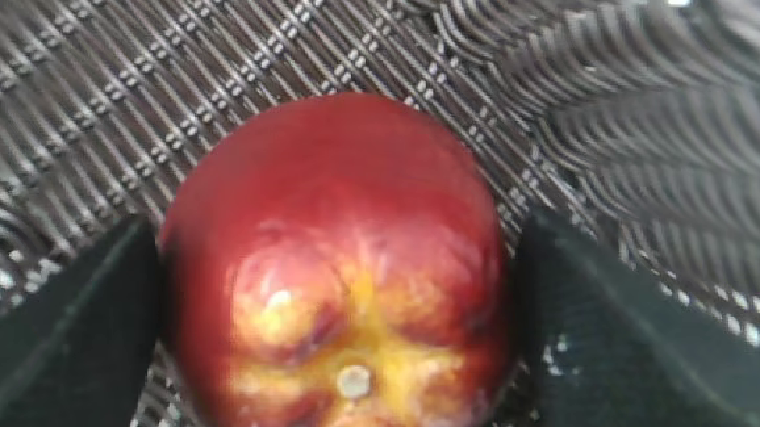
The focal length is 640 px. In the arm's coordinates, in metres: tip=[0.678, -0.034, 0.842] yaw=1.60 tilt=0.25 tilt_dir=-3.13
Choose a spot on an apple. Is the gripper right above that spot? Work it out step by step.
Apple: pixel (337, 292)
Spot straight below the gripper: (341, 266)
Offset right in the picture ~ -0.002 m
Offset up in the picture ~ 0.007 m (measured parallel to the ground, though from here the point appears below the landing spot)
Picture right, in the arm's axes = (cos(yaw), sin(yaw)) = (cos(1.60), sin(1.60)) = (-0.029, 1.000)
Picture up, in the arm's axes = (-sin(yaw), cos(yaw)) = (-1.000, -0.029)
Move = offset right * picture right + offset up * picture up = -0.002 * (-0.029, 1.000) + 0.007 * (-1.000, -0.029) = (-0.007, -0.002) m
Target = tip + move = (0.678, -0.034) + (-0.007, -0.002) = (0.671, -0.036) m
Distance to move = sqrt((-0.007)**2 + (-0.002)**2) = 0.007 m
Lined up (within 0.02 m)? 0.007 < 0.02, so yes
